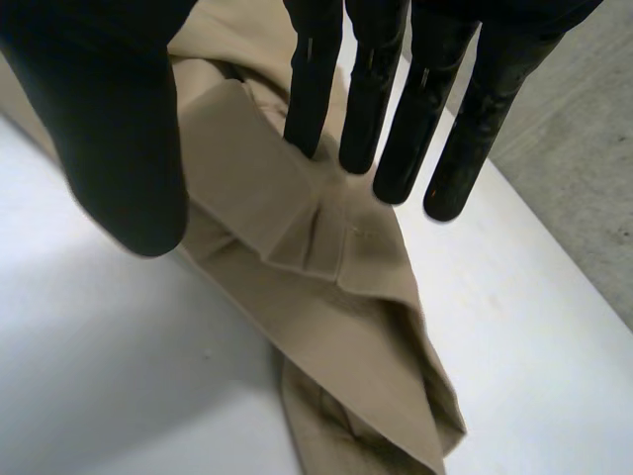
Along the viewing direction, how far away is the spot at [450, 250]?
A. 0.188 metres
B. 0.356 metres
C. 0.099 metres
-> B.
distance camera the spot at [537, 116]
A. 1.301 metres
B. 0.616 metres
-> B.
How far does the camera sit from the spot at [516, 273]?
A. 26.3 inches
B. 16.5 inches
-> B.
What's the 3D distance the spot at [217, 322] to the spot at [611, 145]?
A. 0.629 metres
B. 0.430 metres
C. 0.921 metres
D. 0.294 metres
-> A.
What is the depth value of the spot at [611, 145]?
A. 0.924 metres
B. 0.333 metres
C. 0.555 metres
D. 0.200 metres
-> C.
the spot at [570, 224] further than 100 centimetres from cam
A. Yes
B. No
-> B.
